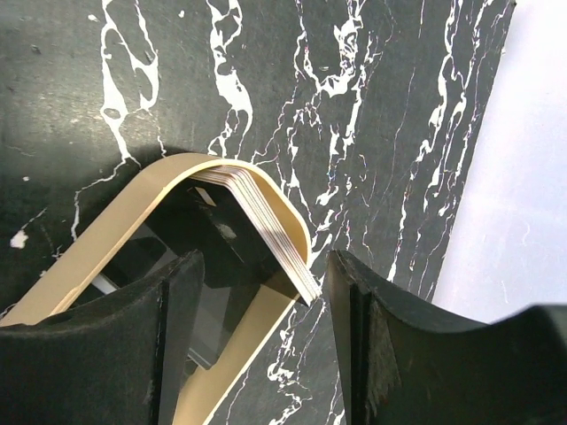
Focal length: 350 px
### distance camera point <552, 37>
37.8 cm

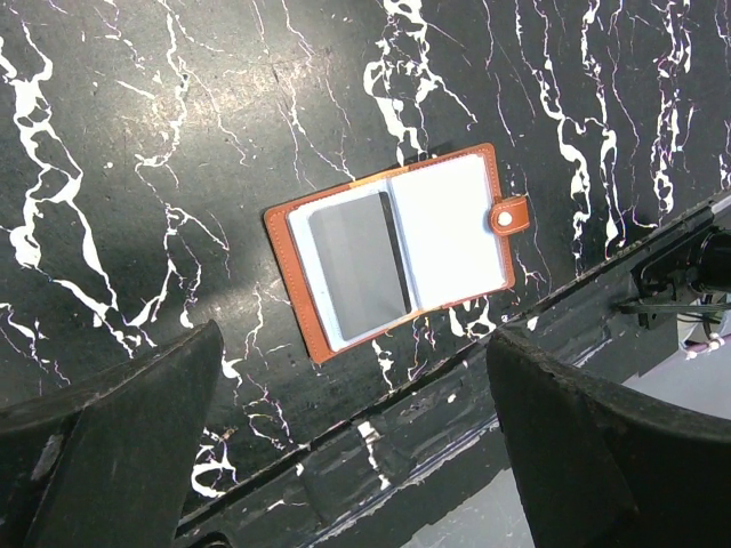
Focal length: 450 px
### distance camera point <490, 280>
30.8 cm

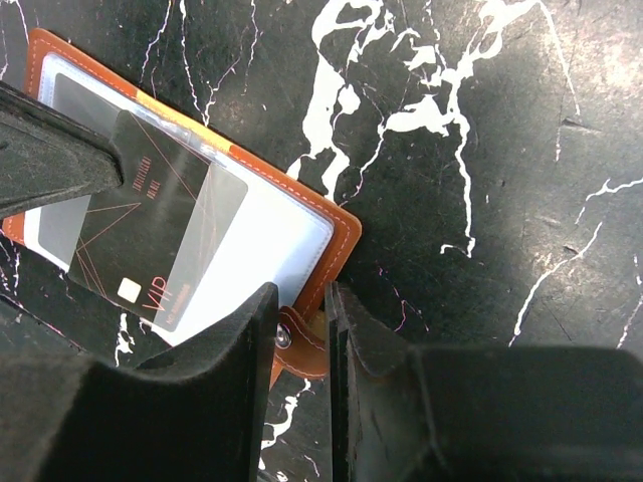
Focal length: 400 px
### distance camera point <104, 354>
22.3 cm

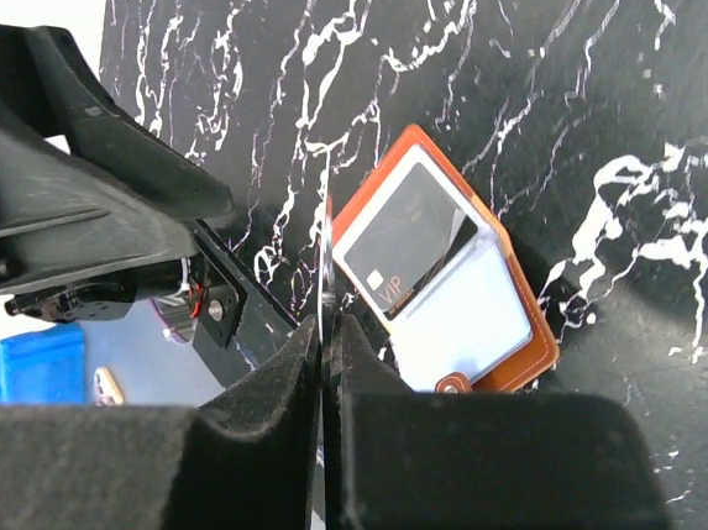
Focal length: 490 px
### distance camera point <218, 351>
47.2 cm

